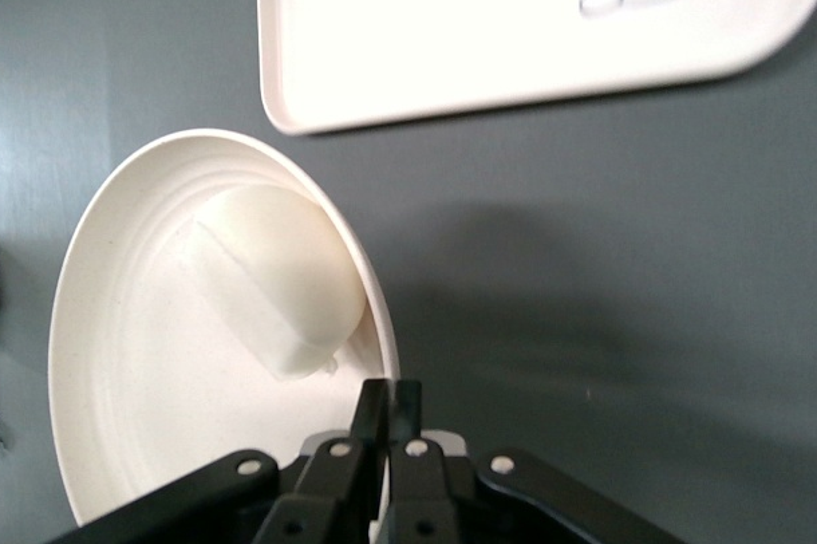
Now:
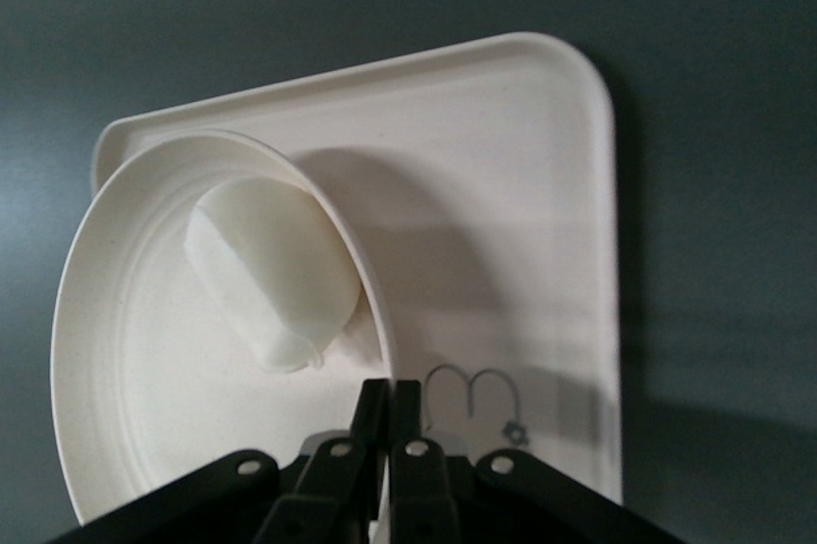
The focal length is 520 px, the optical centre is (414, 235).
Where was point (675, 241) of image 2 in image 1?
out of view
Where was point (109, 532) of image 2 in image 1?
on the gripper
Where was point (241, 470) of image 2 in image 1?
on the gripper
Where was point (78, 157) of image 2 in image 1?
out of view
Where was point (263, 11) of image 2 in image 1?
out of view
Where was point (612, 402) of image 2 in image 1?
out of view
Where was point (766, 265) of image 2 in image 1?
out of view
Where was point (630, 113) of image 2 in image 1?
out of view
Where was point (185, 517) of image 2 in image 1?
on the gripper
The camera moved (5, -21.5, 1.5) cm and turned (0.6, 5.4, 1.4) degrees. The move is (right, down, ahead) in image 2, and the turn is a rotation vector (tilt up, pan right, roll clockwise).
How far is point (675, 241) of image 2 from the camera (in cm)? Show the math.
In image 1: out of view, so can't triangulate
Depth ≈ 16.7 cm
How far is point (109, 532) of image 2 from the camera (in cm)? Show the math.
In image 1: it moves with the camera, so can't triangulate
Depth ≈ 9.3 cm
